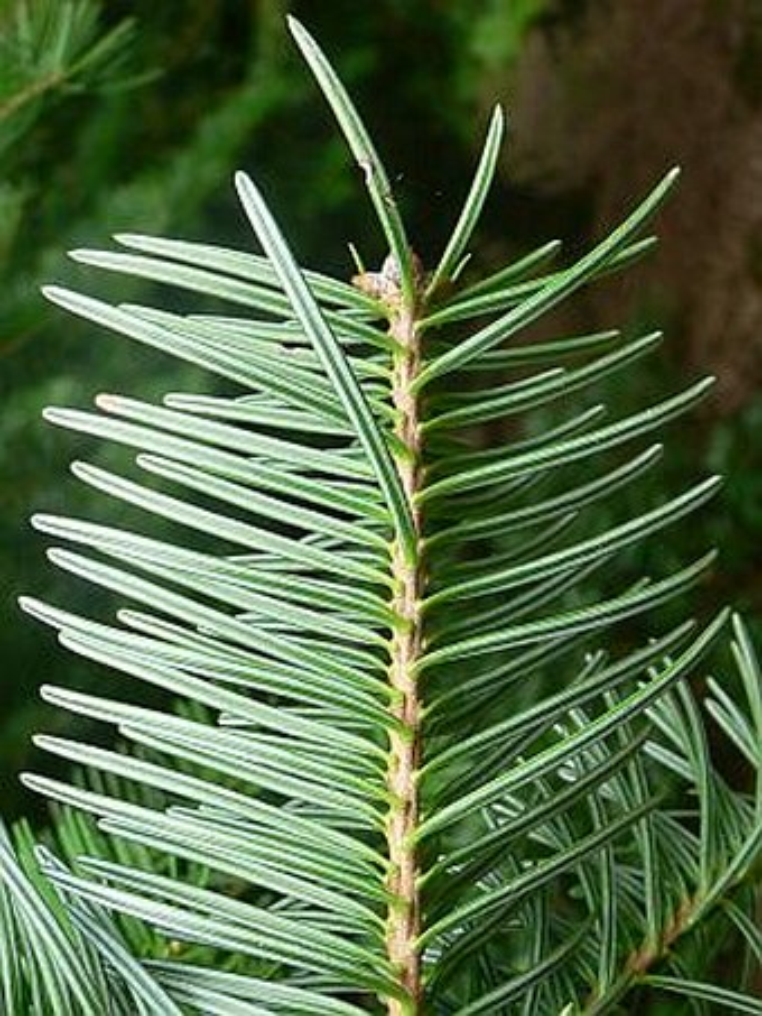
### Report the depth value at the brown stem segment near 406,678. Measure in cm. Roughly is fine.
29 cm

